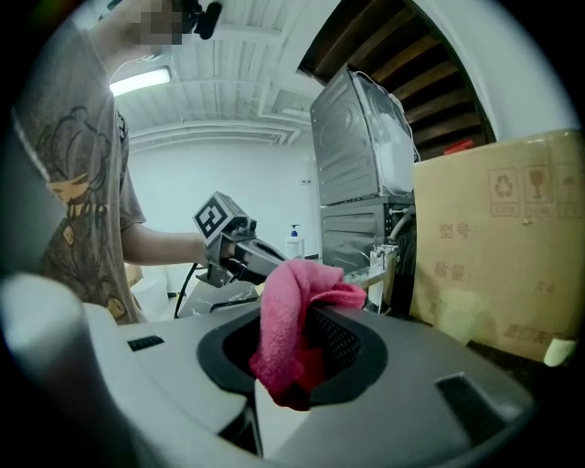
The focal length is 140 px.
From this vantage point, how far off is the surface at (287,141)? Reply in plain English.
The distance from the camera to the surface at (287,141) is 223 cm.
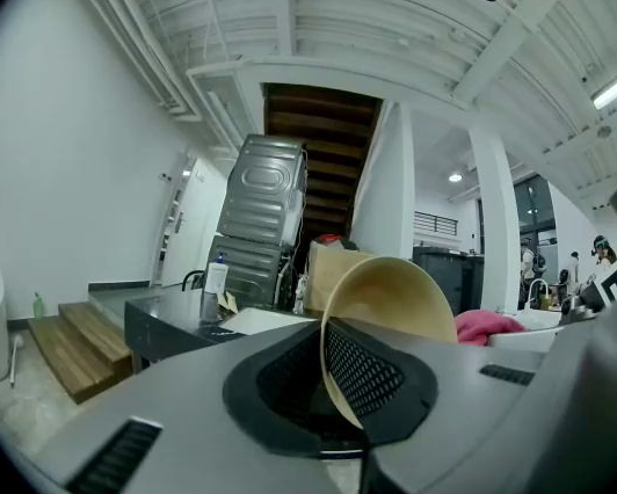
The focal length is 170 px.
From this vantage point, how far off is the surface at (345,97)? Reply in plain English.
The distance from the camera to the surface at (345,97) is 144 cm.
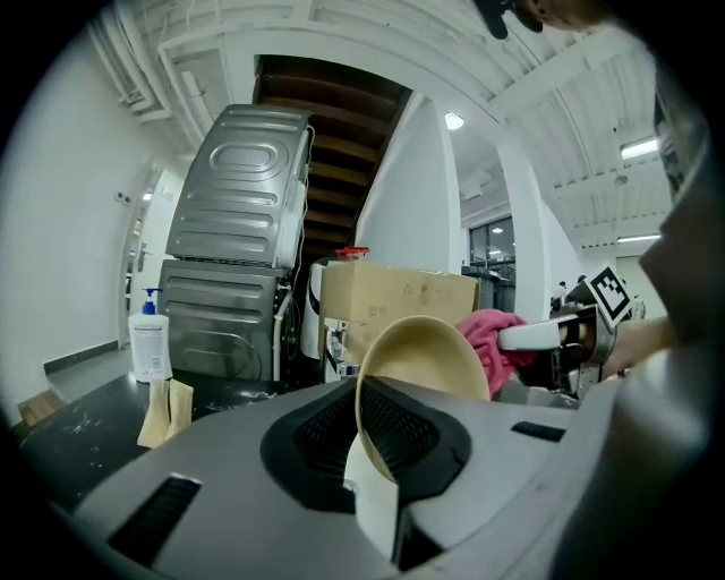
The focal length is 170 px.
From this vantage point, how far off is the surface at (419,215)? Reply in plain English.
The distance from the camera to the surface at (419,215) is 107 cm.
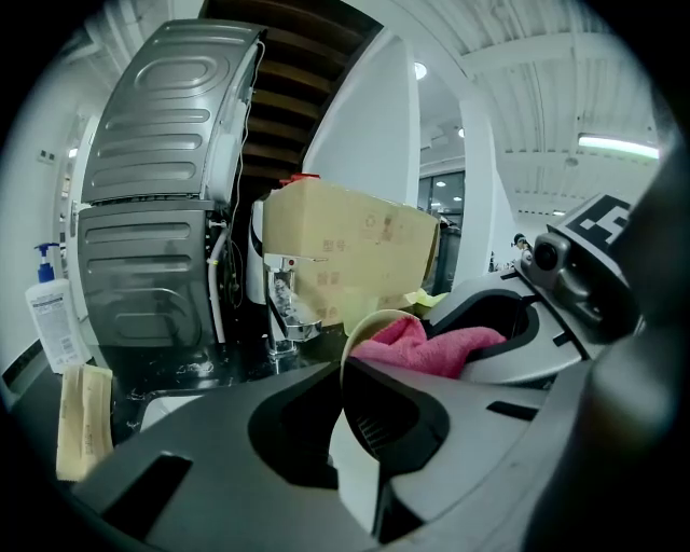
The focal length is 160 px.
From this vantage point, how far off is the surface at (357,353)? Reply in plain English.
The distance from the camera to the surface at (357,353) is 11 cm.
